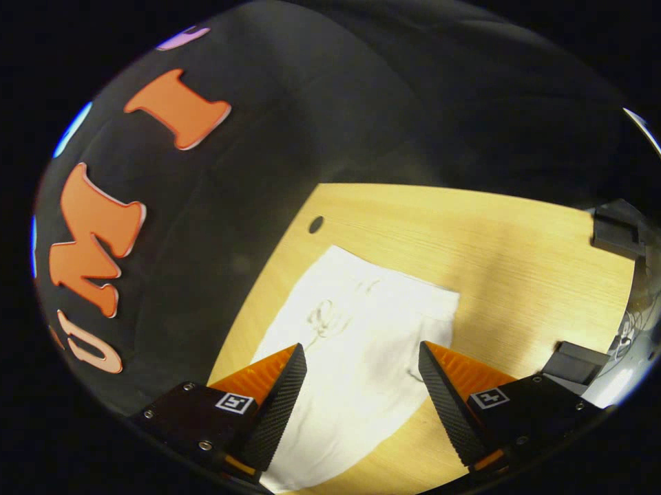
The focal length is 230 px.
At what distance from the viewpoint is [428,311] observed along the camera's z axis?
0.803 feet

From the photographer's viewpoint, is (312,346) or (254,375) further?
(312,346)

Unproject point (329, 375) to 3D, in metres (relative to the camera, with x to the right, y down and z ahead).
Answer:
(-0.007, 0.219, 0.281)

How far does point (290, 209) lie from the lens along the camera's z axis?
68.3 centimetres

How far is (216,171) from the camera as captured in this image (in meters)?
0.505

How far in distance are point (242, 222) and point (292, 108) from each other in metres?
0.408

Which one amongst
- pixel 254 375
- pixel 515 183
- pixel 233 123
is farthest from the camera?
pixel 515 183

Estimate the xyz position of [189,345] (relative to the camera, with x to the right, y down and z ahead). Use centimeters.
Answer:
(-47.7, 35.3, 54.5)

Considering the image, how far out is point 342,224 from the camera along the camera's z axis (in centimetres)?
49.7

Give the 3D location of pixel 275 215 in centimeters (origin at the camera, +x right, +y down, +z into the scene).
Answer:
(-17.0, -11.0, 65.3)

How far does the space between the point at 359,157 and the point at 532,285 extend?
0.653 metres

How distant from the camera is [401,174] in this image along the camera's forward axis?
694 mm

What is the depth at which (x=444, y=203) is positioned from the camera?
327 millimetres

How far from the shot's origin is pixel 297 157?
637mm

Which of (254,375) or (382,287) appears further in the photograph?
(382,287)

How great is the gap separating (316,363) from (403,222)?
312mm

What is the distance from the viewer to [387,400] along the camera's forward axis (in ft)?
0.661

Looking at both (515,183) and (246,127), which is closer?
(246,127)

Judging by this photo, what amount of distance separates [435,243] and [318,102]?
57.5cm

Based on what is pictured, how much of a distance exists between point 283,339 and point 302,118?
2.192ft

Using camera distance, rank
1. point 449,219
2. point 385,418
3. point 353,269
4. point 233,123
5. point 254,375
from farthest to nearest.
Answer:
point 233,123 → point 353,269 → point 449,219 → point 385,418 → point 254,375

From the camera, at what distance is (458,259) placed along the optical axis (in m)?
0.259

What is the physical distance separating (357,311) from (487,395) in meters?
0.271
